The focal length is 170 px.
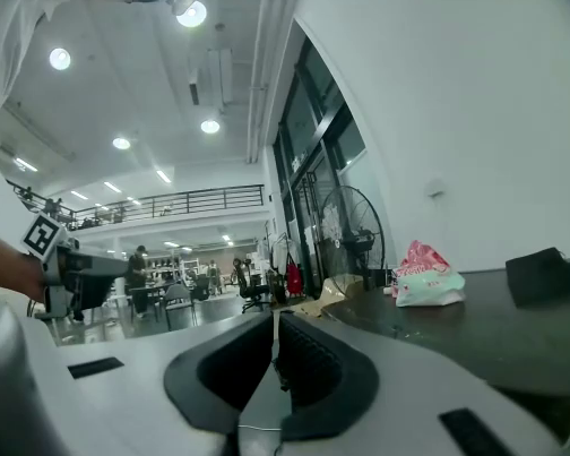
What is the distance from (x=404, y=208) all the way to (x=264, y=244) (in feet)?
16.026

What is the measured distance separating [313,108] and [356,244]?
2.407 metres

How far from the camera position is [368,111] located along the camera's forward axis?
3.557ft

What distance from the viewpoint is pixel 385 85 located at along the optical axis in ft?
2.852

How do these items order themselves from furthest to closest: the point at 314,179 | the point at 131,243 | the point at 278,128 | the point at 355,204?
the point at 131,243 → the point at 278,128 → the point at 314,179 → the point at 355,204

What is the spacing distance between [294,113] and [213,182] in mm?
3650

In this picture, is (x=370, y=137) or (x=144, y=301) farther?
(x=144, y=301)

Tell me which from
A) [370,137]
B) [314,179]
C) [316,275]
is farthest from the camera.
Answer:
[316,275]

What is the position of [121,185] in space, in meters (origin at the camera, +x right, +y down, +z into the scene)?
(-6.231, -1.624, 4.926)

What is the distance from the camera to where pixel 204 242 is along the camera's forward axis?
5912 millimetres

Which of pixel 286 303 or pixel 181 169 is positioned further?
pixel 181 169

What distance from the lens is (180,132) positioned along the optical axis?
4.351 metres

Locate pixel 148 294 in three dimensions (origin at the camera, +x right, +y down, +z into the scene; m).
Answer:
(-3.438, 1.713, 3.505)

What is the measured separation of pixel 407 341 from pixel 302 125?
3763mm

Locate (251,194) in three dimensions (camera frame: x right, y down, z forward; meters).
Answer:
(-1.152, -1.175, 5.804)

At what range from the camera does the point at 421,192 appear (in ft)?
2.771

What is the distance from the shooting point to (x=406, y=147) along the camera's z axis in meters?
0.874

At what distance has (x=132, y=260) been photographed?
143.75 inches

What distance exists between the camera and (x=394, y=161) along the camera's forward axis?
3.237 feet

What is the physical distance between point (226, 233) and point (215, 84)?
4484 millimetres

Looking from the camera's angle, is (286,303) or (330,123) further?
(286,303)

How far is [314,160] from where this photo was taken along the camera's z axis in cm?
269.0

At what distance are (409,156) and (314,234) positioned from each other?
7.164 ft
